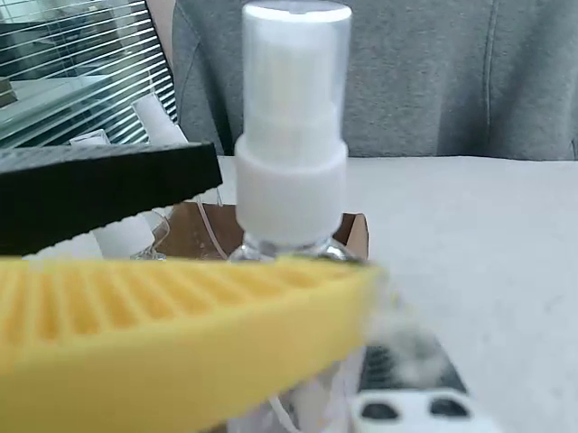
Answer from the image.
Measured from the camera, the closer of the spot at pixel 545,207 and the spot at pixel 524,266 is the spot at pixel 524,266.
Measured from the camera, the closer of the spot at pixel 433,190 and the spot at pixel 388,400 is the spot at pixel 388,400.
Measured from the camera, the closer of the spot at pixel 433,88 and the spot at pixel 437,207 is the spot at pixel 437,207.
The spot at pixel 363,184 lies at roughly 40.5 cm from the camera.
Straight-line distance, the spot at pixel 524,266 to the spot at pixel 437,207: 9.0 cm.
